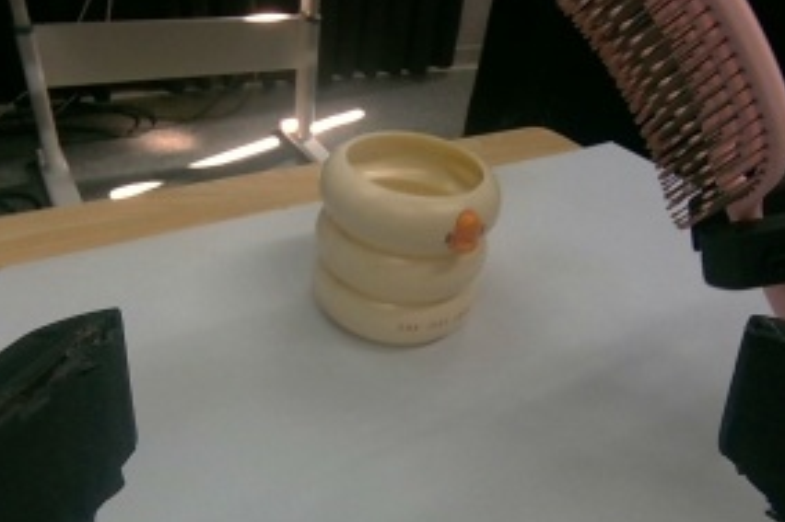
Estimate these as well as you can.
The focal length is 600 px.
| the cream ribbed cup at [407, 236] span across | 9.6 centimetres |
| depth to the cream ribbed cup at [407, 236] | 30.8 centimetres |
